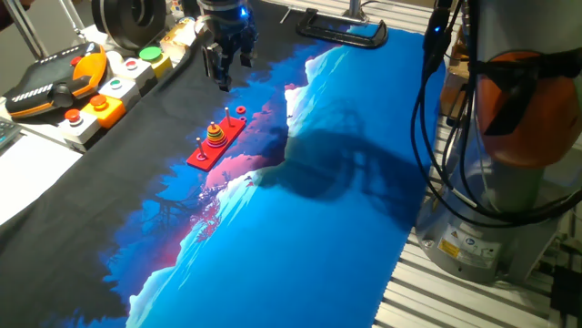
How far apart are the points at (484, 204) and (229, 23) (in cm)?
51.6
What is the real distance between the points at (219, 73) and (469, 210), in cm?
49.2
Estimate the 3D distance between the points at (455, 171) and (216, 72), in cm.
45.0
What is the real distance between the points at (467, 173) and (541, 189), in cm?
11.0
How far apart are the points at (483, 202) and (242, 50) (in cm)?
53.0
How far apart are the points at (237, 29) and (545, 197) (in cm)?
57.9
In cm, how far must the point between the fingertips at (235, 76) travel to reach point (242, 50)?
5.5
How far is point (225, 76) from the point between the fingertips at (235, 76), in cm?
6.0
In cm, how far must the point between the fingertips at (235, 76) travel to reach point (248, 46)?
6.5
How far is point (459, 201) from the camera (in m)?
0.690
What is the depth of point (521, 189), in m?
0.651
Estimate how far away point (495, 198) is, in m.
0.657
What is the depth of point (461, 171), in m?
0.692
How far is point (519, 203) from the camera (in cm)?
65.2
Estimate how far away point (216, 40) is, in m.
0.747
